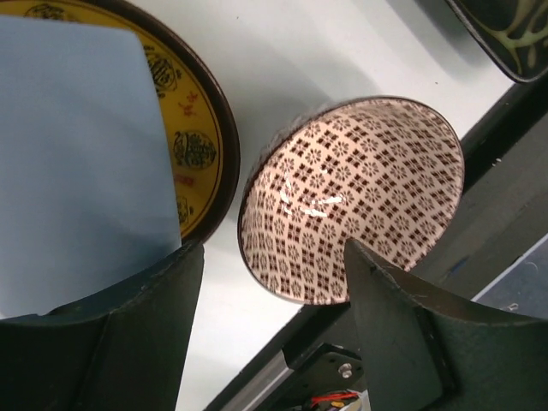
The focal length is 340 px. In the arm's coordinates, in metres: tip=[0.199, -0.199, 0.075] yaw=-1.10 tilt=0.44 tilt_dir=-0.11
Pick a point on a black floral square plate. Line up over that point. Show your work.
Black floral square plate: pixel (509, 27)
Where the gripper would land: (256, 207)
Offset right in the picture ≈ 0.139 m
Offset up in the picture ≈ 0.082 m
Picture right, in the arm's axes = (cos(yaw), sin(yaw)) = (cos(-1.10), sin(-1.10)) = (0.454, -0.891)
Picture up, in the arm's axes = (-sin(yaw), cos(yaw)) = (0.891, 0.454)
Move = offset right × picture right + offset up × picture up = 0.139 × (0.454, -0.891) + 0.082 × (0.891, 0.454) = (0.136, -0.087) m
Goal = tip + move = (0.199, -0.199) + (0.136, -0.087) = (0.335, -0.286) m
Length of the move = √(0.136² + (-0.087)²) = 0.161 m
Already lined up (within 0.02 m)? 0.161 ≥ 0.02, so no
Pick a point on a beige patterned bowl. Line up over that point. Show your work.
Beige patterned bowl: pixel (370, 170)
Where the gripper would land: (256, 207)
Offset right in the picture ≈ 0.073 m
Offset up in the picture ≈ 0.005 m
Picture right, in the arm's axes = (cos(yaw), sin(yaw)) = (cos(-1.10), sin(-1.10)) = (0.454, -0.891)
Picture up, in the arm's axes = (-sin(yaw), cos(yaw)) = (0.891, 0.454)
Move = offset right × picture right + offset up × picture up = 0.073 × (0.454, -0.891) + 0.005 × (0.891, 0.454) = (0.038, -0.063) m
Goal = tip + move = (0.199, -0.199) + (0.038, -0.063) = (0.237, -0.262) m
Length of the move = √(0.038² + (-0.063)²) = 0.074 m
Already lined up (within 0.02 m)? 0.074 ≥ 0.02, so no
